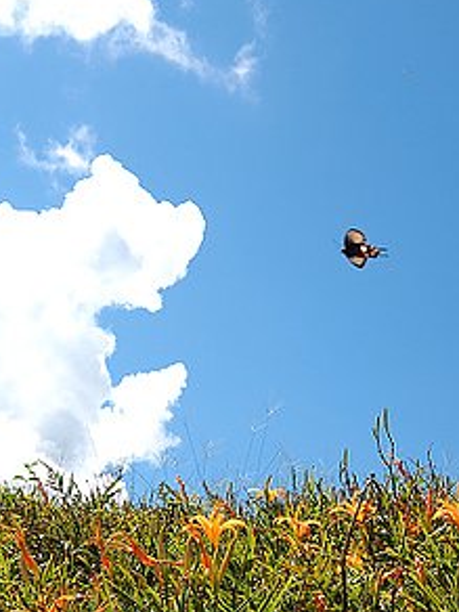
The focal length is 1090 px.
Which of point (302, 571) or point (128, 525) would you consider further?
point (128, 525)

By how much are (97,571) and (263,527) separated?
77cm

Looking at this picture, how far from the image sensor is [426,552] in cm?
377

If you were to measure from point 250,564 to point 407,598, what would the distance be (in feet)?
2.82

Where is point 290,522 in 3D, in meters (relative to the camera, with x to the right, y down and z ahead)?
(0.25, 0.88, 4.35)

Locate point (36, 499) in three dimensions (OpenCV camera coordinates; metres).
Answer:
(-1.16, 1.18, 6.58)

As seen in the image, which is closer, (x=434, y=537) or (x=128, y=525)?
(x=434, y=537)

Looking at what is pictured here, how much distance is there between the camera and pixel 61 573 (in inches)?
176

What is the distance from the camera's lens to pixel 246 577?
3778 mm

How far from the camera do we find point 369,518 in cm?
424

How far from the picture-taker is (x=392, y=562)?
3.92 m

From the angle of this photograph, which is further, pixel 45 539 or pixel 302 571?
pixel 45 539

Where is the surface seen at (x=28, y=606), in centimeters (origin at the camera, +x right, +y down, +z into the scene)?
(-72, 109, 392)

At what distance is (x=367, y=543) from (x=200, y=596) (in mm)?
1031

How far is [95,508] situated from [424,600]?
3039mm

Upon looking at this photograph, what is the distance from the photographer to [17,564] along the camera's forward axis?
5.00 metres

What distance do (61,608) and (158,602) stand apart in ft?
1.16

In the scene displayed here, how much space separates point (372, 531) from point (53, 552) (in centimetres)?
186

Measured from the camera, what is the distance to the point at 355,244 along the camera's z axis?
10.9 meters

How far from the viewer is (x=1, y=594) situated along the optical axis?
14.1 feet

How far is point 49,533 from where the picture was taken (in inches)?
220
